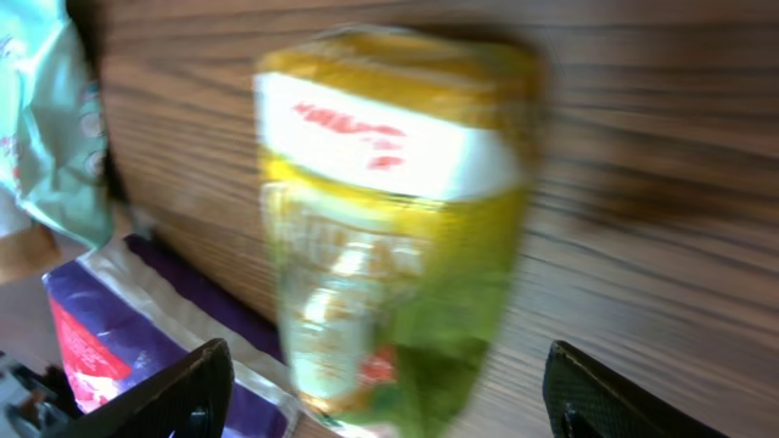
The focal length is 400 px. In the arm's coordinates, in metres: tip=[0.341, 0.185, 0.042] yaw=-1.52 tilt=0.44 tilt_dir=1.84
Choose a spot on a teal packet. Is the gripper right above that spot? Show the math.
Teal packet: at (52, 133)
Spot straight below the gripper: (385, 362)
Offset right in the image ≈ -0.174 m
Offset up in the image ≈ 0.025 m
Image right, in the arm's axes = (cos(yaw), sin(yaw)) = (cos(-1.52), sin(-1.52)) = (0.051, -0.999)
Image up, in the arm's axes = (-sin(yaw), cos(yaw)) = (0.999, 0.051)
Move = offset right × image right + offset up × image up = -0.174 × (0.051, -0.999) + 0.025 × (0.999, 0.051) = (0.016, 0.175) m
New position = tip + move = (0.341, 0.185) + (0.016, 0.175) = (0.357, 0.360) m
Length of the move = √(0.016² + 0.175²) = 0.176 m
Lined up (within 0.02 m)? 0.176 ≥ 0.02, so no
